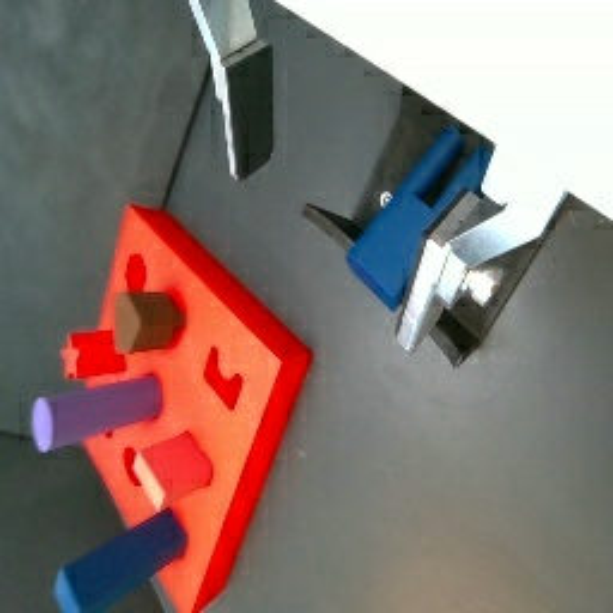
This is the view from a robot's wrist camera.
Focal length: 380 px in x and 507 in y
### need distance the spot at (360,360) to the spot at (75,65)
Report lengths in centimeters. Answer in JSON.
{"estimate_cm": 34.9}

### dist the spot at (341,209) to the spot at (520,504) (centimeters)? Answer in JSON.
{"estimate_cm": 20.7}

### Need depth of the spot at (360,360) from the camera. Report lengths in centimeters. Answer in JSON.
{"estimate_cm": 30.8}

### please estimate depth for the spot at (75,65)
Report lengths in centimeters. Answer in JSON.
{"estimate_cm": 36.6}

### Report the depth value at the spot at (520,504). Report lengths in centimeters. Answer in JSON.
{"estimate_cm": 24.7}

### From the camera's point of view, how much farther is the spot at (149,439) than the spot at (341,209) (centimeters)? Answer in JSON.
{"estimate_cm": 6.7}

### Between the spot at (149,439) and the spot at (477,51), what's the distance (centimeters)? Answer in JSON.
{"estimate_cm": 38.9}

